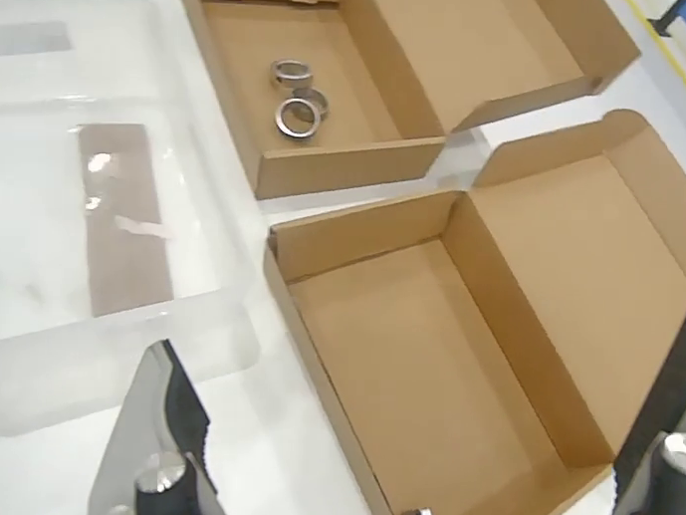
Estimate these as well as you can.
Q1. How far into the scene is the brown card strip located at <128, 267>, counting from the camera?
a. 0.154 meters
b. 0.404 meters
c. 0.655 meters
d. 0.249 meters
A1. b

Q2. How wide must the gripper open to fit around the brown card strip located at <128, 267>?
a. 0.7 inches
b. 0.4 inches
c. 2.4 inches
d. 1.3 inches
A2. c

